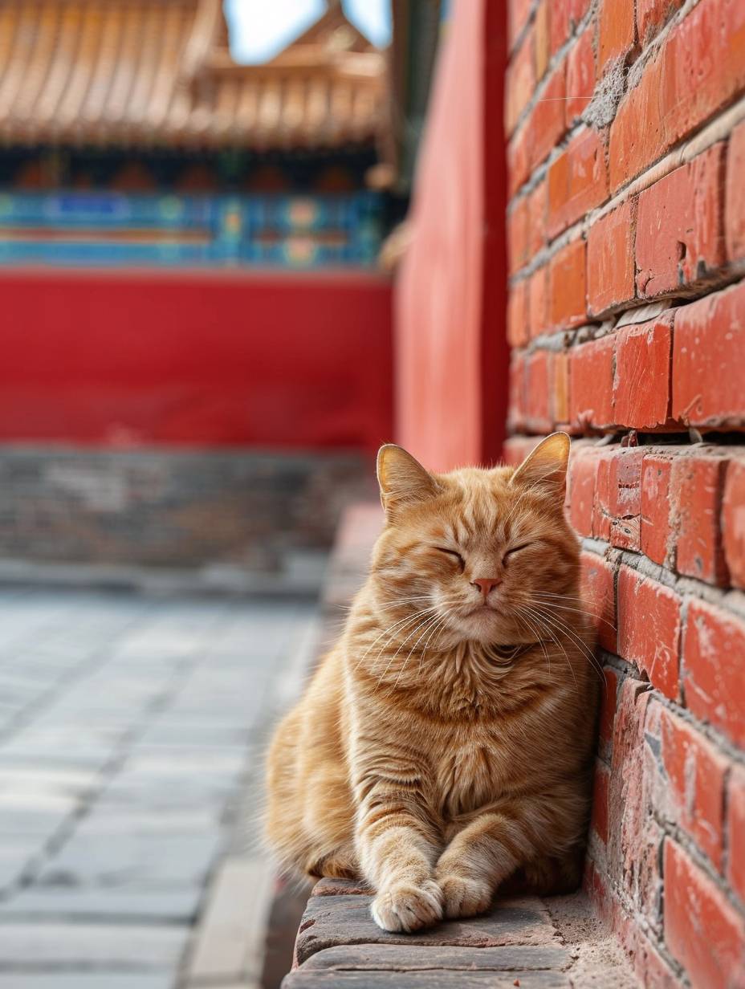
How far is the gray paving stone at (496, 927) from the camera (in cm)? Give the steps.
Opposite edges: (298, 928), (546, 906)
True size ≈ 27.0 cm
Apparent size = √((546 − 298)² + (928 − 906)²) = 249 px
Focal length ≈ 1040 px
Depth = focal length × true size ÷ apparent size = 1040 × 27.0 ÷ 249 = 112.8 cm
